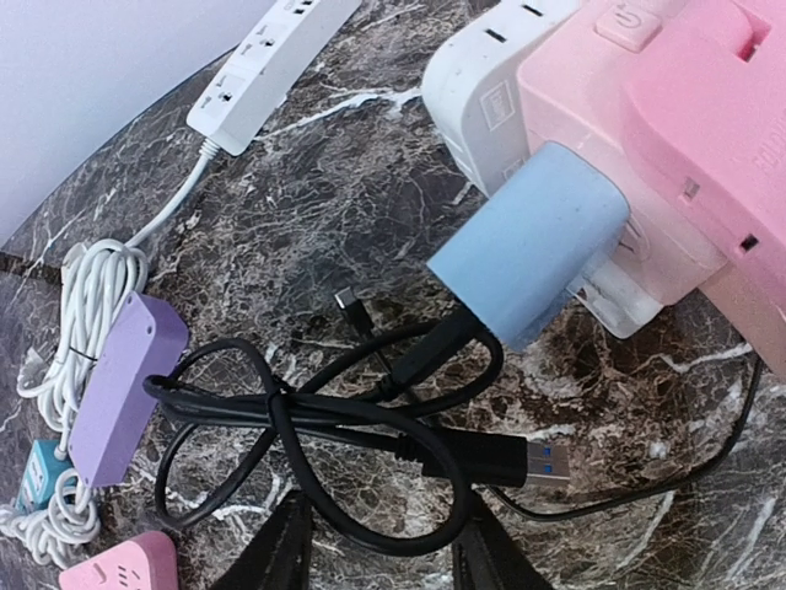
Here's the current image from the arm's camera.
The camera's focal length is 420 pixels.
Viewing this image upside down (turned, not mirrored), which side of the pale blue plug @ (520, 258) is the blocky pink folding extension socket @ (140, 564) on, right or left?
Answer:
right
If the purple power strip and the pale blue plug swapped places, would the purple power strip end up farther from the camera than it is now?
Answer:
no
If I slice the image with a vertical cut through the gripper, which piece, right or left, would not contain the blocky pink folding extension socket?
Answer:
right
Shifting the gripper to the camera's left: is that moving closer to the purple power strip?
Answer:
yes
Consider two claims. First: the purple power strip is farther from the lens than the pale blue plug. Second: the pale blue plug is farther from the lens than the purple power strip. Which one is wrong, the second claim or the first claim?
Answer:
the second claim
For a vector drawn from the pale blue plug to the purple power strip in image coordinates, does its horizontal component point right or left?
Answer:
left
